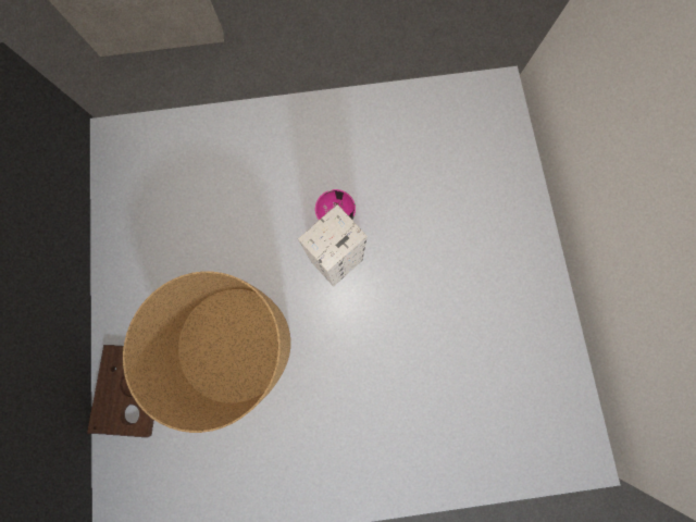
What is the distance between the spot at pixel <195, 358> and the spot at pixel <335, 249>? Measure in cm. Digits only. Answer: 39.5
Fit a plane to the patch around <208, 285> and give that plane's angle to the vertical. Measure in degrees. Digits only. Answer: 4
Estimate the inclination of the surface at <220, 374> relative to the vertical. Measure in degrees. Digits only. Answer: 90
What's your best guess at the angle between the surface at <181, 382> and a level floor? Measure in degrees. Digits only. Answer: 84
